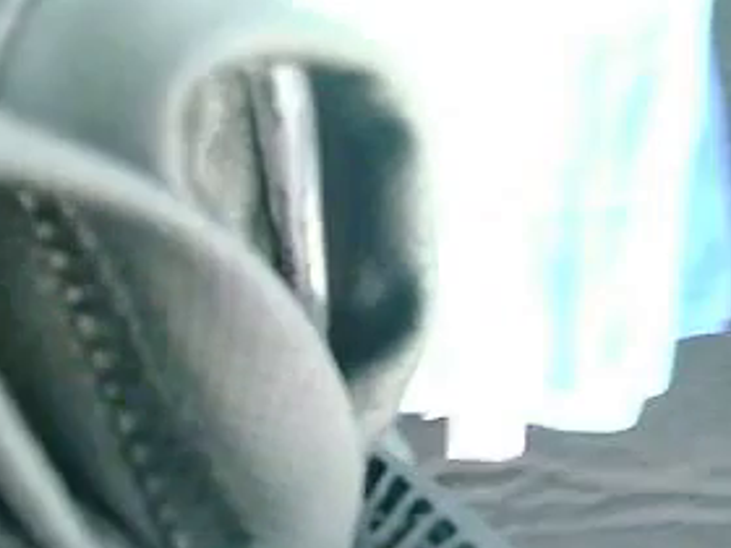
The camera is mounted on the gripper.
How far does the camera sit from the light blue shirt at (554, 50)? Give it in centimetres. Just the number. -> 28.7
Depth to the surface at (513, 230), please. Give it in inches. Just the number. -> 11.3
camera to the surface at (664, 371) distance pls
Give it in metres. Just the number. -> 0.311
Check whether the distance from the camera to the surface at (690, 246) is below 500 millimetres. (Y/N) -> Y
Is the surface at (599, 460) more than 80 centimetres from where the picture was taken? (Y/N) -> N
